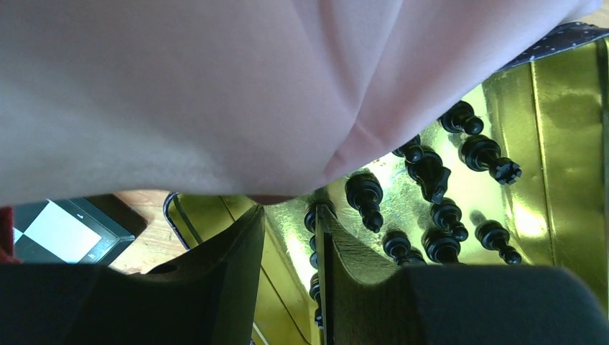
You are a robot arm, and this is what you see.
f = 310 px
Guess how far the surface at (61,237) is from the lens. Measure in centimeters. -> Approximately 17.8 centimeters
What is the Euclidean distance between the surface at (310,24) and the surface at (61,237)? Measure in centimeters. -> Approximately 18.2 centimeters
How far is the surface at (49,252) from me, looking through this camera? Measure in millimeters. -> Approximately 183 millimeters
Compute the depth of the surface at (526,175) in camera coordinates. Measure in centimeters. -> Approximately 16.4 centimeters
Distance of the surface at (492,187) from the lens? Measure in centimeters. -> Approximately 17.1 centimeters
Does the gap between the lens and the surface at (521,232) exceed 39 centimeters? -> Nope
